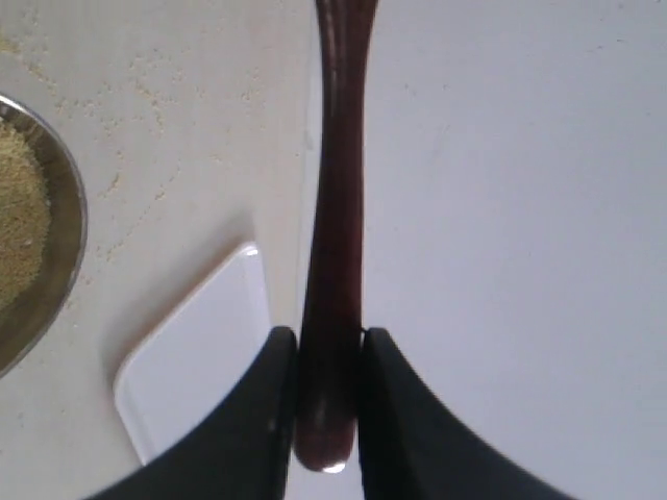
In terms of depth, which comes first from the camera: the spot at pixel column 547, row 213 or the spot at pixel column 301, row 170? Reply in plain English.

It looks like the spot at pixel column 547, row 213 is nearer.

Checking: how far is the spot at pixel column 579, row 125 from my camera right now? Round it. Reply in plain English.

0.44 metres.

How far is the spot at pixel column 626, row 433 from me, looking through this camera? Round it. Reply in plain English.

It's roughly 0.52 metres from the lens.

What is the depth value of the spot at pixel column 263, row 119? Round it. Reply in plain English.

I'd estimate 0.49 metres.

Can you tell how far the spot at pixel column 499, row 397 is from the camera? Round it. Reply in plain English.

Its depth is about 0.58 metres.

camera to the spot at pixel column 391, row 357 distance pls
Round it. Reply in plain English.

About 0.10 metres from the camera.

